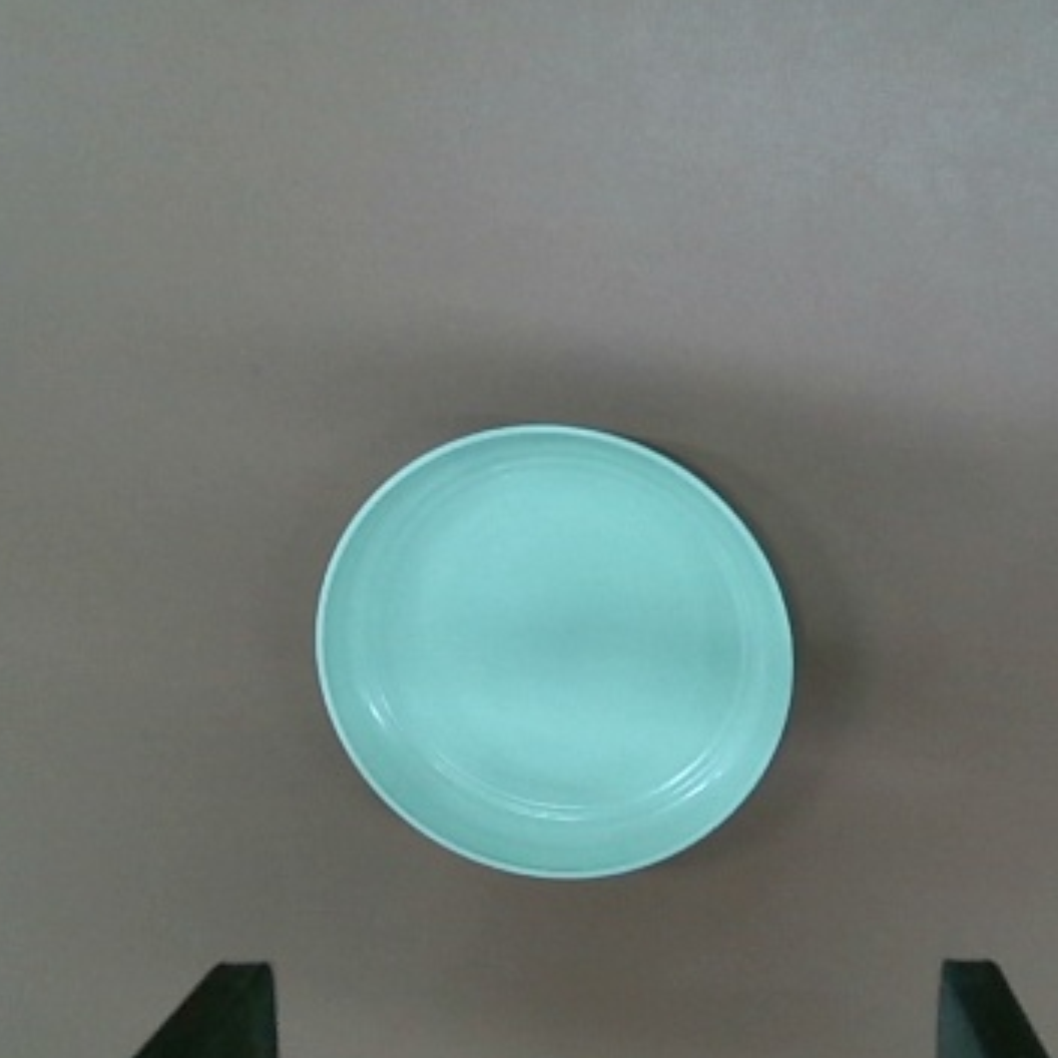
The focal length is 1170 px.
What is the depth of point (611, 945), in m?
0.537
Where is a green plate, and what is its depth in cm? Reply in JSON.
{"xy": [557, 644], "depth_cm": 49.3}
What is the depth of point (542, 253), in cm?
45.8
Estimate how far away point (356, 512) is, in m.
0.492
